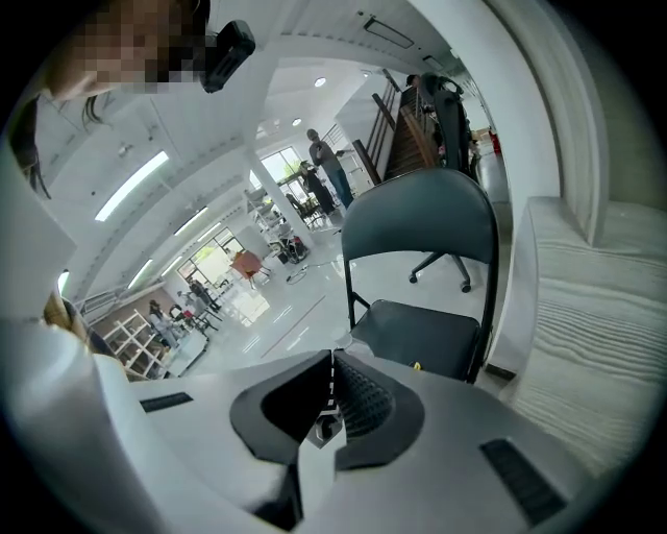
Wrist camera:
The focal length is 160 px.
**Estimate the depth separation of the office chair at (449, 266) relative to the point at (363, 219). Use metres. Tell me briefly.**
Roughly 0.58 m.

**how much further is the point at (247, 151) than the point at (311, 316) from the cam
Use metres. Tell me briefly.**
By about 0.92 m.

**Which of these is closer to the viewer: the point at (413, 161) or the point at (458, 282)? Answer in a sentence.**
The point at (458, 282) is closer to the camera.

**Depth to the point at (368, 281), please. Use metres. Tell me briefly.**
About 1.44 m.

